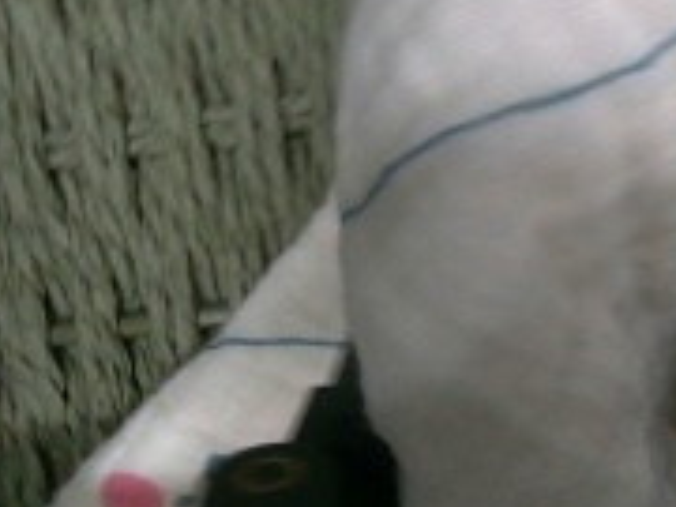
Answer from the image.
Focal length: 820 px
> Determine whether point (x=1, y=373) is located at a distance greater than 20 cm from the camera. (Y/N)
N
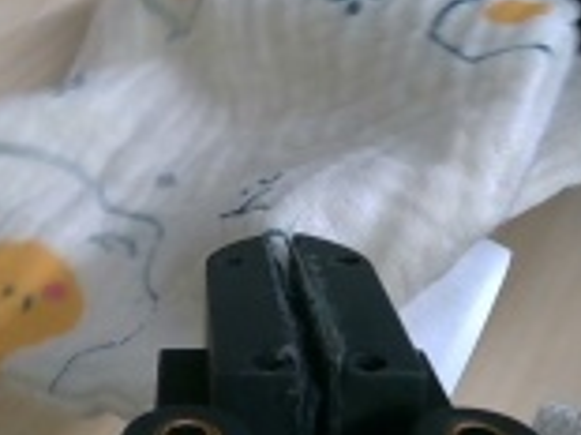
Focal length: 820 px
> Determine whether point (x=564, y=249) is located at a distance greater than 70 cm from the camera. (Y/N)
N
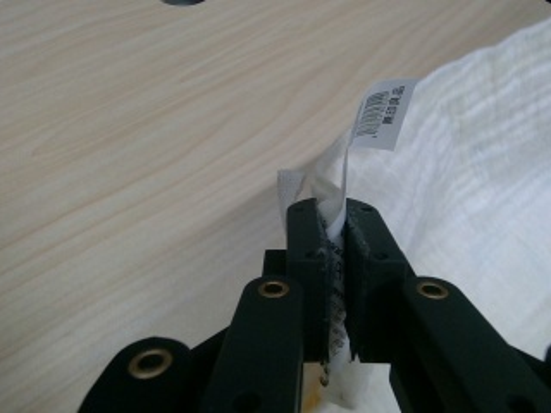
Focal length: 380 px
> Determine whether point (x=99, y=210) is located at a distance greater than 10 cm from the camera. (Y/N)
Y
